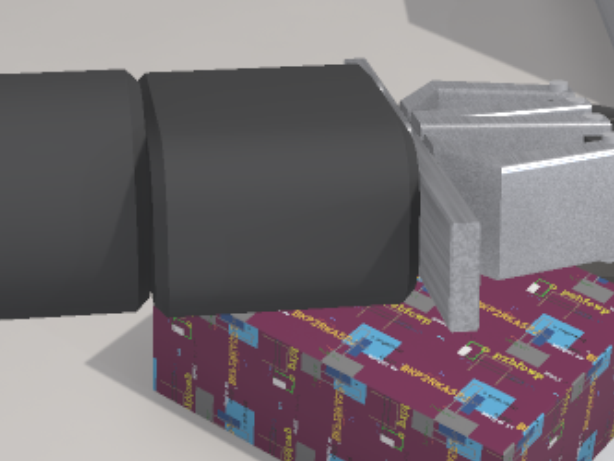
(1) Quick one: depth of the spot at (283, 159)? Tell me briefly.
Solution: Looks like 0.387 metres.
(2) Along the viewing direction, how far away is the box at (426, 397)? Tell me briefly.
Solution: The camera is 0.731 metres from the box at (426, 397).
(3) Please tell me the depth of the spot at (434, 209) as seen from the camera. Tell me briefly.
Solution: Looks like 0.379 metres.
